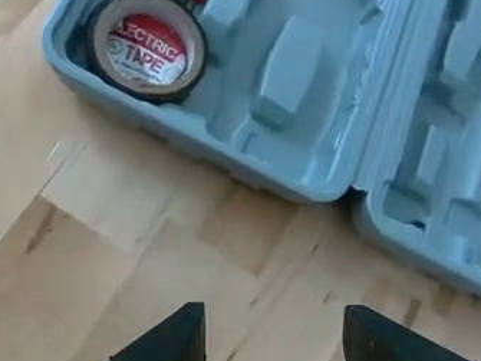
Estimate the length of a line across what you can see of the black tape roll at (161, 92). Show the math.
True span: about 4.4 cm
Edge pixels: (90, 16), (203, 73)
Apparent span = sqrt((203 - 90)^2 + (73 - 16)^2) = 127 px
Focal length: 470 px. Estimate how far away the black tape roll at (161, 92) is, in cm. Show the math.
Distance from the camera = focal length * true span / apparent span = 470 * 4.4 / 127 = 16.3 cm
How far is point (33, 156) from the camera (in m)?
0.169
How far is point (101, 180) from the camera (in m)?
0.175
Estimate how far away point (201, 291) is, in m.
0.179
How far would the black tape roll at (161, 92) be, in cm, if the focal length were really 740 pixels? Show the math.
Distance from the camera = focal length * true span / apparent span = 740 * 4.4 / 127 = 25.6 cm
